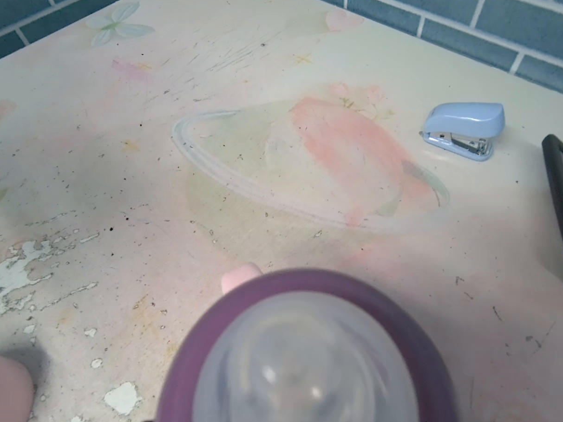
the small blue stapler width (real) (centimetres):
6
